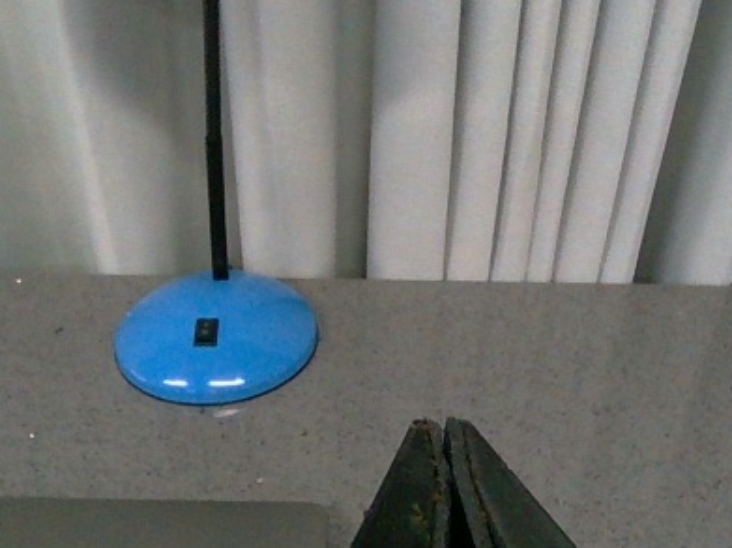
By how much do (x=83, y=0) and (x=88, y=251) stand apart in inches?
8.21

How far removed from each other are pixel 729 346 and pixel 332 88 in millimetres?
340

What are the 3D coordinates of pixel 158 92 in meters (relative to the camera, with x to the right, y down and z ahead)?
(-0.155, -0.135, 0.552)

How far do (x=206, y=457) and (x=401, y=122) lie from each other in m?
0.259

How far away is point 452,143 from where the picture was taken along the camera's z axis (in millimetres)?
537

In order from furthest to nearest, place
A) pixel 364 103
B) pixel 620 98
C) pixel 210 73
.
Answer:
pixel 364 103, pixel 620 98, pixel 210 73

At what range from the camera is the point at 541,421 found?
1.525ft

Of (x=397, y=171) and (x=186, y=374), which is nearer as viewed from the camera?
(x=186, y=374)

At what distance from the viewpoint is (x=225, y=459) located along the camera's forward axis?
1.421 ft

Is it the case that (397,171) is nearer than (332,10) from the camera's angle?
No

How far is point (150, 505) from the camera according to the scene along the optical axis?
0.394 meters

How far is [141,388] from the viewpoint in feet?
1.569

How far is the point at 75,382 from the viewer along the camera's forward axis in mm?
487

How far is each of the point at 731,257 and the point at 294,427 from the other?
15.01 inches

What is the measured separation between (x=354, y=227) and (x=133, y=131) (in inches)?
7.31

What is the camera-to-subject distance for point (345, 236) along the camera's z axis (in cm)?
61.3

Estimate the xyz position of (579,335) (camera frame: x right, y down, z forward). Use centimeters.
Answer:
(15.5, 4.5, 54.2)

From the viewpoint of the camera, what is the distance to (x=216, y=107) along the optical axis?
47.7 centimetres

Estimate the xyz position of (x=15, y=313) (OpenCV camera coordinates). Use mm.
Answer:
(-262, 29, 552)

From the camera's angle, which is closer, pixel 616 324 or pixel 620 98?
pixel 620 98

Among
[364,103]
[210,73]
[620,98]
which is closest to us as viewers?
[210,73]

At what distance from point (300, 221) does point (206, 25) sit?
0.563ft

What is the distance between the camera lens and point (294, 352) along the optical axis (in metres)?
0.500
